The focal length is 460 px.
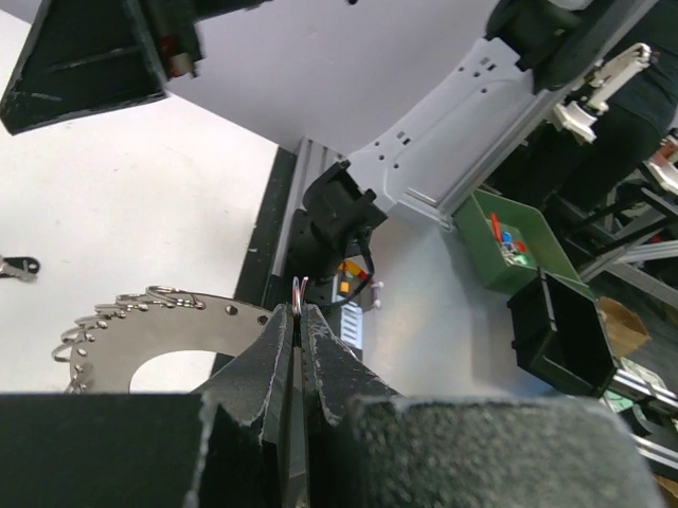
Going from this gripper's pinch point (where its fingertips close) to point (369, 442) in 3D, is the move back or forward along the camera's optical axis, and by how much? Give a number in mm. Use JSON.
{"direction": "back", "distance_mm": 116}

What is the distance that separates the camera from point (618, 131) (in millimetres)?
1846

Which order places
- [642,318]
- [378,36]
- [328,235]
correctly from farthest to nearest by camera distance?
[642,318], [378,36], [328,235]

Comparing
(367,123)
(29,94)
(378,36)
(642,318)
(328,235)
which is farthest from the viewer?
(642,318)

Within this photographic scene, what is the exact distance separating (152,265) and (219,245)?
0.090 m

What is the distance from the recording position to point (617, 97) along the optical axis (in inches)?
70.76

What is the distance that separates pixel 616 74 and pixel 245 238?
1659 mm

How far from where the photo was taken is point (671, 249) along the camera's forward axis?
8.694 ft

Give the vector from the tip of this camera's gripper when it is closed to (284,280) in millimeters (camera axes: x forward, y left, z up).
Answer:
(399, 53, -13)

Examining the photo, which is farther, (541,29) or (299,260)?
(299,260)

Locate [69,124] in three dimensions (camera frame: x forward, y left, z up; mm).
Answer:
(534, 328, 158)

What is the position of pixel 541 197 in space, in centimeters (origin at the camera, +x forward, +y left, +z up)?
(201.3, -85.7, 24.0)

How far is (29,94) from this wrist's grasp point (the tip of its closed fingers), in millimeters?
173

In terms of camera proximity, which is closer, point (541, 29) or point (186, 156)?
point (541, 29)

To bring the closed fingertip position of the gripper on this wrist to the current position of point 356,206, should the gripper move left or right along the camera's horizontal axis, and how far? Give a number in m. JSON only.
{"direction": "right", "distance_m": 0.030}

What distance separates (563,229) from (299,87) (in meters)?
1.482

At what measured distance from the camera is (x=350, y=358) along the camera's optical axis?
99mm

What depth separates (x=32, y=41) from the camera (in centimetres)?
19.7

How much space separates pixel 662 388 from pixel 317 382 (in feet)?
3.050

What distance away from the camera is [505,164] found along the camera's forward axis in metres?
2.321

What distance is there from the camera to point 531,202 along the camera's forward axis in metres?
2.035

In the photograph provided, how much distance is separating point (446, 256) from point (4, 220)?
61.3 centimetres

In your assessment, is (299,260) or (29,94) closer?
(29,94)

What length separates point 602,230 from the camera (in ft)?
5.976

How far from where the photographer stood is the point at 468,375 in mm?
611

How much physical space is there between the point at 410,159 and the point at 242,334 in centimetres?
34.6

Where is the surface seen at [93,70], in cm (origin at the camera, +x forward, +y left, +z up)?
(21.1, 11.7, 8.8)
